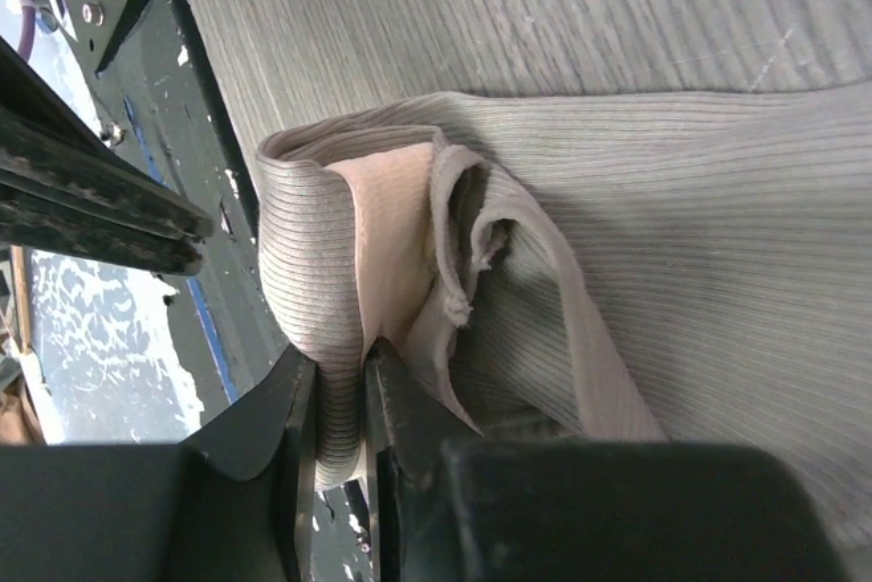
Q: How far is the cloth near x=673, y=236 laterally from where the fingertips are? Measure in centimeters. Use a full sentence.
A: Taken left-right from the claw, the cloth near x=673, y=236 is located 6.0 centimeters right.
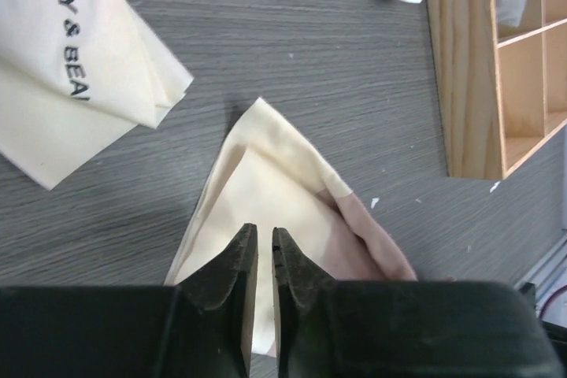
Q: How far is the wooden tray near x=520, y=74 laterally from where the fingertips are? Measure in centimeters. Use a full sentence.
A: Taken left-right from the claw, the wooden tray near x=520, y=74 is located 26.5 centimeters right.
